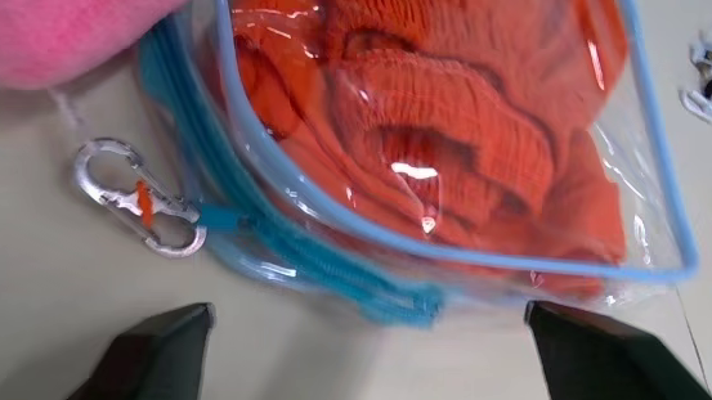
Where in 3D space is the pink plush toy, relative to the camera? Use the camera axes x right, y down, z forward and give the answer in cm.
(-4.5, -4.7, 9.2)

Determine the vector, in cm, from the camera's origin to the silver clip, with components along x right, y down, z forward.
(-4.9, -1.7, 12.3)

